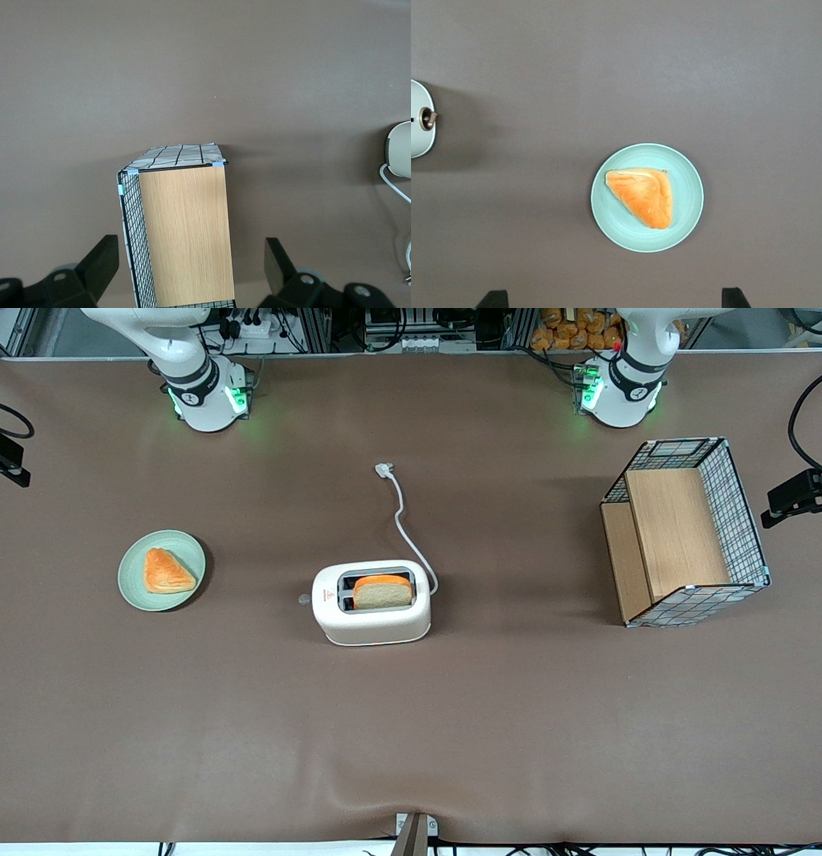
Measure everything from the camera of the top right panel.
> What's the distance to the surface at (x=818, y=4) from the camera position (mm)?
The camera is 602 millimeters from the surface at (x=818, y=4).
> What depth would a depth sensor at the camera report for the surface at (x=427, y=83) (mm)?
Roughly 646 millimeters from the viewpoint.
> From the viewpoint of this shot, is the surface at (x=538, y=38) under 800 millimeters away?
Yes
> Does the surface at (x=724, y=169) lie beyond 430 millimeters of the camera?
Yes
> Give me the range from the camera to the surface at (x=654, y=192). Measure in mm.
That's 621 millimeters.
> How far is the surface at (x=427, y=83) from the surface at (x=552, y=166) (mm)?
Around 255 millimeters.
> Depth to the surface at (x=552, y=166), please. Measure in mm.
658 millimeters from the camera.
